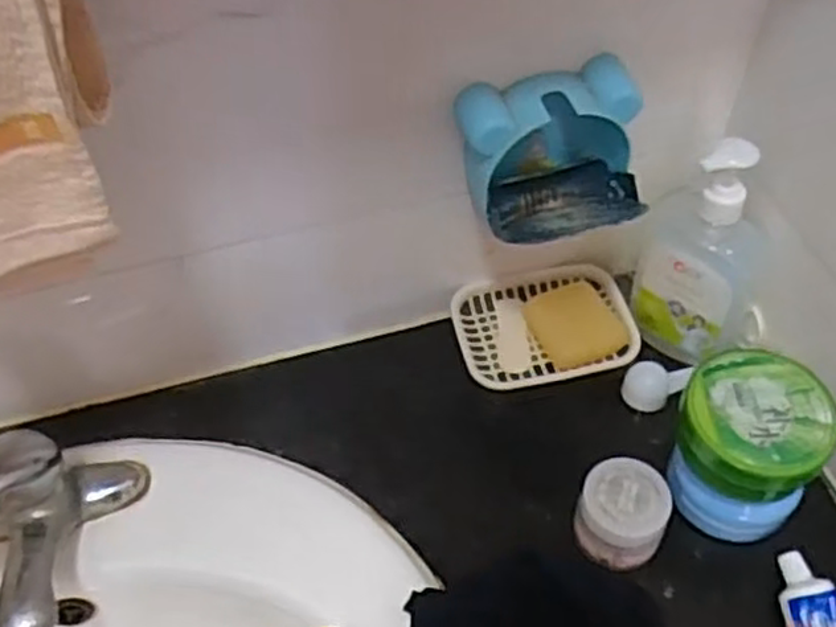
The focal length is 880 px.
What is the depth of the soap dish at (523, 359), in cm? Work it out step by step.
Endpoints: (458, 344), (629, 310)
Actual size ≈ 14.1 cm
Size in pixels = √((629 − 458)² + (344 − 310)²) = 174 px
Depth = focal length × actual size / size in pixels = 880 × 14.1 / 174 = 71.3 cm
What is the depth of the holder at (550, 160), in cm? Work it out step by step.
Endpoints: (463, 144), (643, 103)
Actual size ≈ 12.3 cm
Size in pixels = √((643 − 463)² + (144 − 103)²) = 185 px
Depth = focal length × actual size / size in pixels = 880 × 12.3 / 185 = 58.5 cm
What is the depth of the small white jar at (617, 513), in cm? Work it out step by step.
Endpoints: (623, 456), (623, 570)
Actual size ≈ 7.7 cm
Size in pixels = 570 − 456 = 114 px
Depth = focal length × actual size / size in pixels = 880 × 7.7 / 114 = 59.4 cm
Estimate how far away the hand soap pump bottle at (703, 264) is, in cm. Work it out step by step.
Endpoints: (728, 137), (675, 360)
Actual size ≈ 16.7 cm
Size in pixels = √((728 − 675)² + (360 − 137)²) = 229 px
Depth = focal length × actual size / size in pixels = 880 × 16.7 / 229 = 64.2 cm
